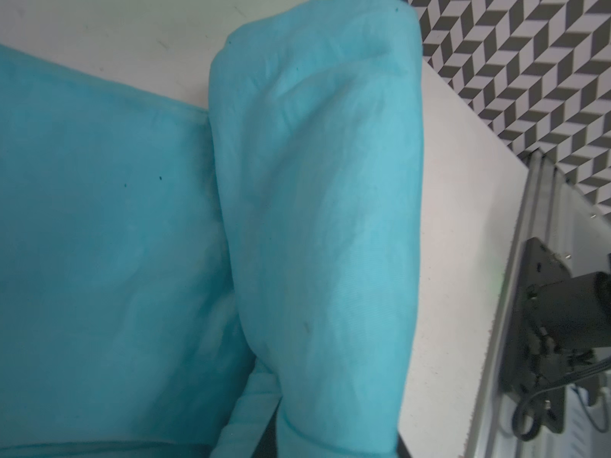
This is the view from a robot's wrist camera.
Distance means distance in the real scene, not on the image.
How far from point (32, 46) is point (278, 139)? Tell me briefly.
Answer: It comes to 21.5 cm.
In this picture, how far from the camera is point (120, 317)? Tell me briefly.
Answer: Somewhere near 12.8 cm.
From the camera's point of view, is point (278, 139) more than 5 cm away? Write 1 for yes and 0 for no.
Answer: 1
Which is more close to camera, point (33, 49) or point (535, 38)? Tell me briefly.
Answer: Point (33, 49), I think.
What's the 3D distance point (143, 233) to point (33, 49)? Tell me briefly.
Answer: It comes to 15.8 cm.
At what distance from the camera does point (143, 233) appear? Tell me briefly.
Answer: I'd say 15.0 cm.
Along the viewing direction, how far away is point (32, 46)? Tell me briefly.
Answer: Around 18.8 cm.
